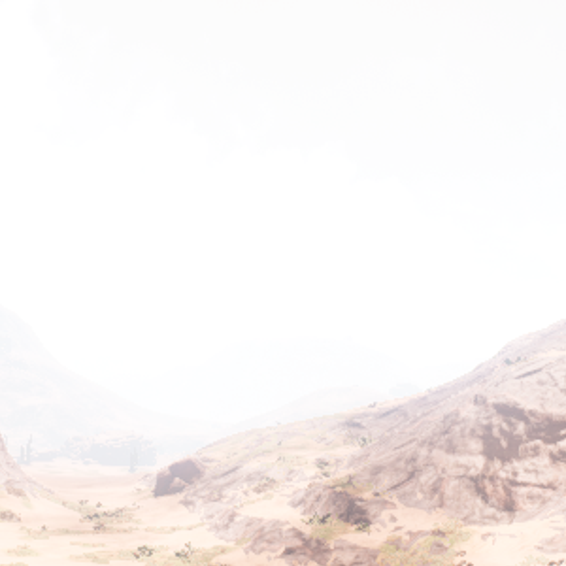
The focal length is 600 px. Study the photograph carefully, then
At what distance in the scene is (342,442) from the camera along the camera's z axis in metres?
47.9

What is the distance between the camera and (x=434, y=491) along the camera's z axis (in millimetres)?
27327

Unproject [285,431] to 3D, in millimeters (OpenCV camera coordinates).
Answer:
(-33, 12899, 53253)

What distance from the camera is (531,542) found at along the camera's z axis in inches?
798

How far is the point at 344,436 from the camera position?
48849mm

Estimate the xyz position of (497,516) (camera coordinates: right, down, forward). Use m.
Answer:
(8.51, 9.42, 25.52)

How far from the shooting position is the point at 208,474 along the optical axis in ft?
149

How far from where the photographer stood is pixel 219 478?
4289cm

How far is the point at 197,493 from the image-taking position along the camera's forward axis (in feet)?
137

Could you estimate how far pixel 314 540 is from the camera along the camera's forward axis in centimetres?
2490

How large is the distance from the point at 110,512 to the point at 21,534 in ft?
33.2

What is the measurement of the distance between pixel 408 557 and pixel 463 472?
24.9ft

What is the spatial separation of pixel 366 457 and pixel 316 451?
38.6ft

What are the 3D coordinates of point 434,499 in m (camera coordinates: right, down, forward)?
(6.37, 9.28, 26.87)

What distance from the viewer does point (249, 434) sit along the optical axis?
58.4m

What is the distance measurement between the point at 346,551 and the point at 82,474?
5409cm

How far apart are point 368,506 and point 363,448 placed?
11.1m
